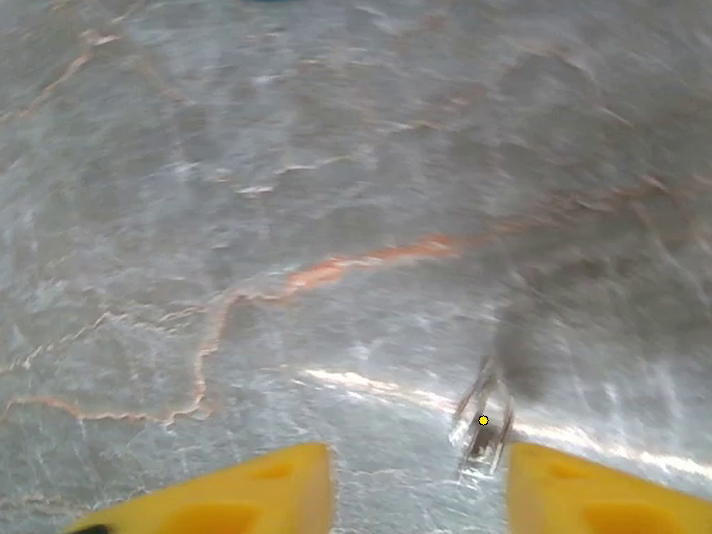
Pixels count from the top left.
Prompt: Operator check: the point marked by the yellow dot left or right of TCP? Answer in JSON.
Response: {"answer": "right"}

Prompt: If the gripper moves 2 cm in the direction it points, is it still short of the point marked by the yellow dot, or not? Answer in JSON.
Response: {"answer": true}

